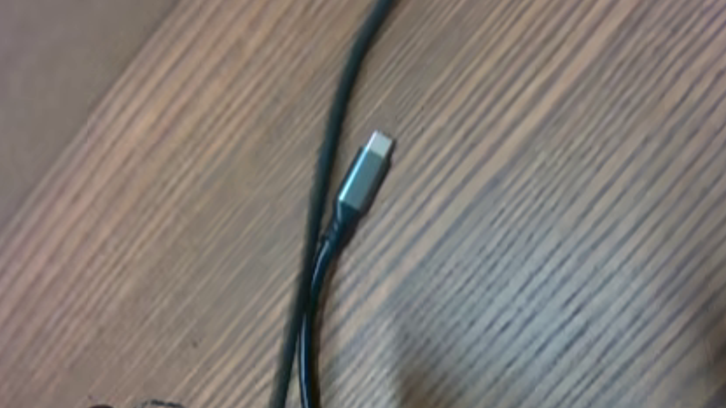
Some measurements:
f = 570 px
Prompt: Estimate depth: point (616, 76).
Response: 6.9 in

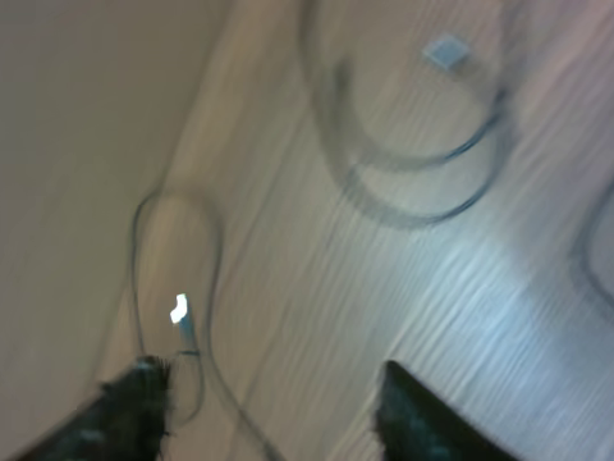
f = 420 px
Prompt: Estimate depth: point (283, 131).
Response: 18.9 in

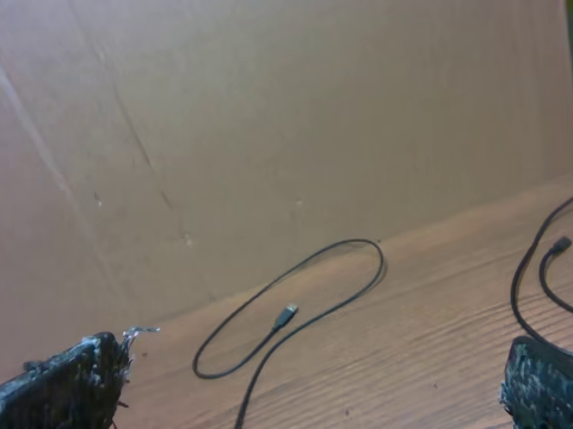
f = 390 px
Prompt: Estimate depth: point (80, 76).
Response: 22.7 in

